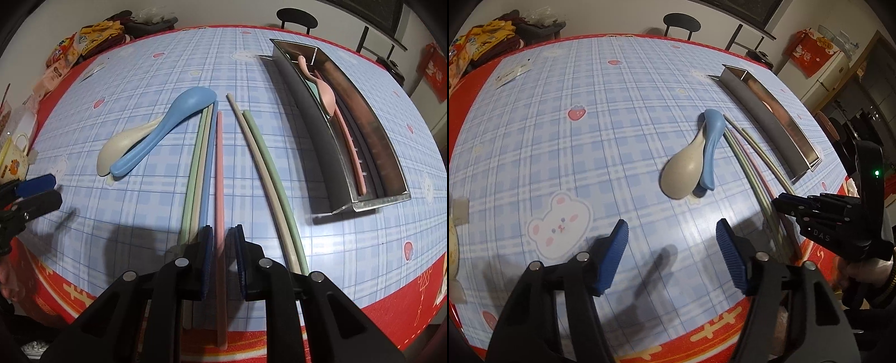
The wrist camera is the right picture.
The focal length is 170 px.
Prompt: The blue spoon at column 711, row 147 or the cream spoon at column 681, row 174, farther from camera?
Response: the blue spoon

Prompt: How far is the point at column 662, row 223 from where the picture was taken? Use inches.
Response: 6.3 in

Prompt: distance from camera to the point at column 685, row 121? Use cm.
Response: 23.5 cm

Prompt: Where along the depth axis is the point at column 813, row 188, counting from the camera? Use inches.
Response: 10.9 in

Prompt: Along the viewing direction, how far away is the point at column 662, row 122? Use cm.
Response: 22.1 cm

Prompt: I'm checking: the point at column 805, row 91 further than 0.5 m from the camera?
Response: yes

